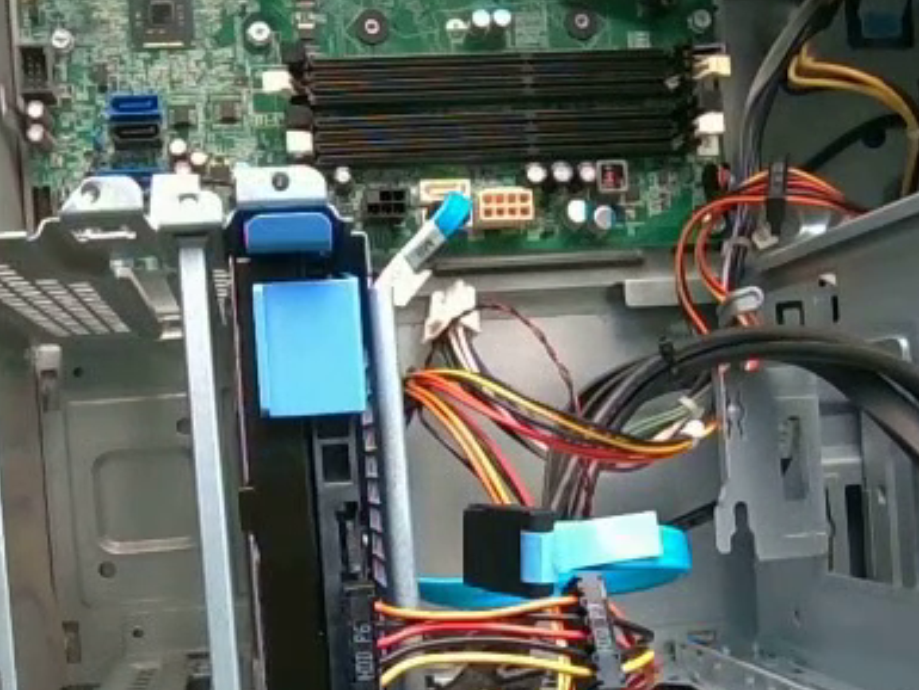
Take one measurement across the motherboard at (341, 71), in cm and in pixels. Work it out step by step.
Real span ≈ 23.3 cm
Endpoints: (20, 71), (702, 71)
Span in pixels = 702 - 20 = 682 px
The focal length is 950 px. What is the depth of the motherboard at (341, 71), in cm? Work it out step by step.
Distance = focal length × real span / span in pixels = 950 × 23.3 / 682 = 32.5 cm
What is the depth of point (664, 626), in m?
0.36
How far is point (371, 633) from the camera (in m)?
0.18
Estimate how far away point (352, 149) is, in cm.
32.3
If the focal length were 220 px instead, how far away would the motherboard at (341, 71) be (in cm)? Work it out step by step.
Distance = focal length × real span / span in pixels = 220 × 23.3 / 682 = 7.5 cm
